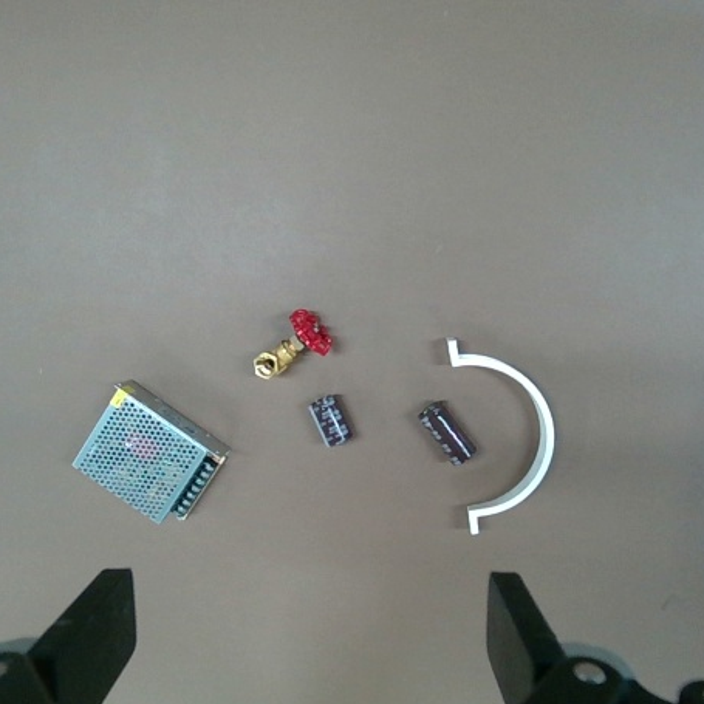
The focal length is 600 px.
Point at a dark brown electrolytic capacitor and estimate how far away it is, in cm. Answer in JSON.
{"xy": [438, 421], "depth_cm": 59.4}
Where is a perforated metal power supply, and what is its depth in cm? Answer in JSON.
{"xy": [146, 452], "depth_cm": 60.8}
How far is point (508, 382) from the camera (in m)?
0.603
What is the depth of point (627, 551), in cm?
62.0
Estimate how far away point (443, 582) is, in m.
0.641
